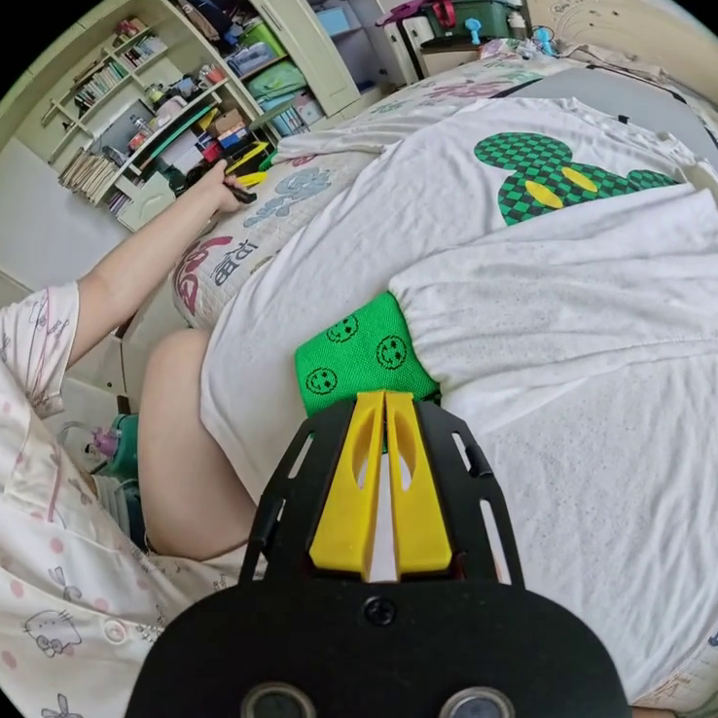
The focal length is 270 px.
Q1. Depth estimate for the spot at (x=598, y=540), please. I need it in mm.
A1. From where the picture was taken, the spot at (x=598, y=540) is about 115 mm away.

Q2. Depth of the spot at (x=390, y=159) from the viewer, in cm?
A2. The spot at (x=390, y=159) lies at roughly 42.0 cm from the camera.

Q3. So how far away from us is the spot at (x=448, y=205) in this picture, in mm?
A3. The estimated depth of the spot at (x=448, y=205) from the camera is 308 mm.

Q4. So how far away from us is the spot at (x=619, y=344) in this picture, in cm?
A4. Seen from the camera, the spot at (x=619, y=344) lies at a depth of 16.2 cm.

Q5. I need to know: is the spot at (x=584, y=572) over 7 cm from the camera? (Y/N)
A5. Y

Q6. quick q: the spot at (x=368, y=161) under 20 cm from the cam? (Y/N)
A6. N

